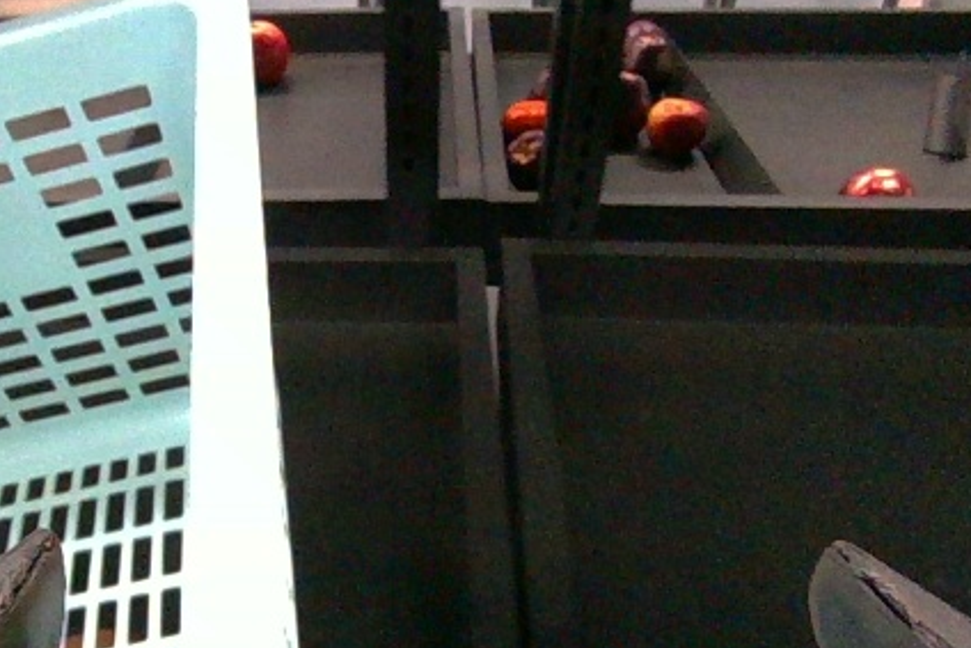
[request] Still short of the basket at pixel column 88, row 58 after the jaws advance 10 cm straight ahead? Write 1 for yes and 0 for no.
[reply] 1
